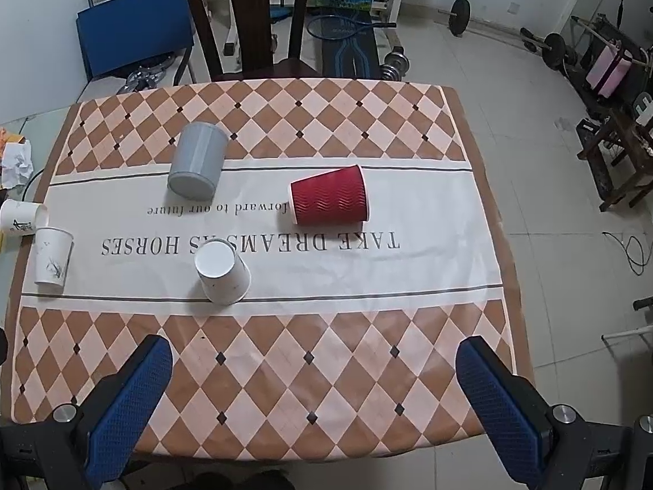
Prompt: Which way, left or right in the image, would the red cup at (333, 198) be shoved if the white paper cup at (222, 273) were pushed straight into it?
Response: right

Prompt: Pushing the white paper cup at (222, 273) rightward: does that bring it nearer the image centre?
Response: yes

